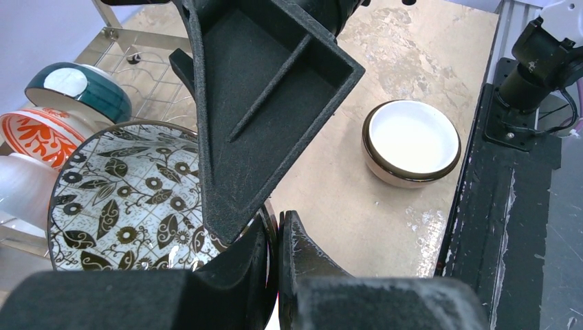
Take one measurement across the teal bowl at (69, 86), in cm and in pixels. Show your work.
Actual span ≈ 5.8 cm
Opposite edges: (75, 110), (88, 65)
Span in pixels = √((88 - 75)² + (110 - 65)²) = 47 px
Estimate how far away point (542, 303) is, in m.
0.34
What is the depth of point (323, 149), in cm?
46.0
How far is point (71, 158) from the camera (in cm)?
13.1
